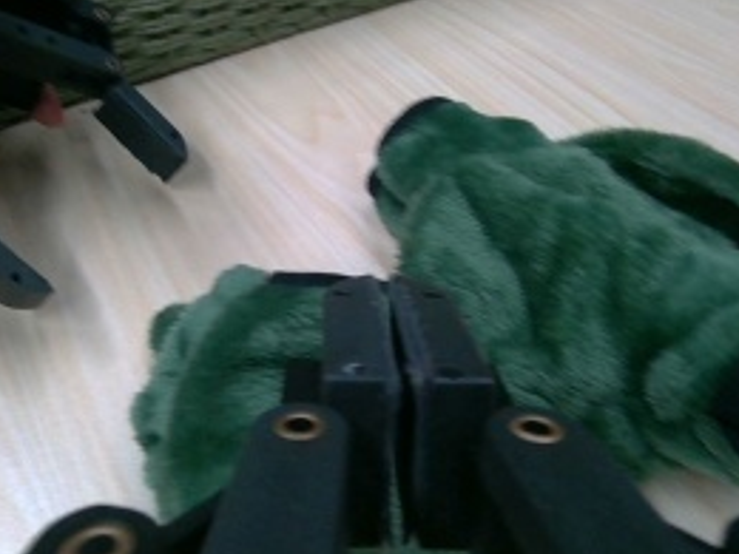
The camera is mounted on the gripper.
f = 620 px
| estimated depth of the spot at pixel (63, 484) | 18.1 centimetres |
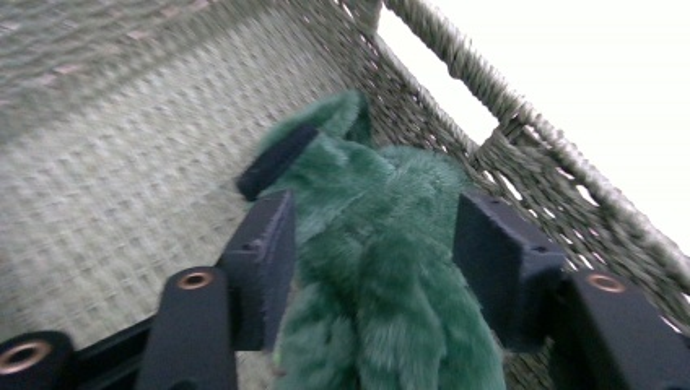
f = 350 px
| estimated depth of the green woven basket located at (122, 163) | 24.2 centimetres |
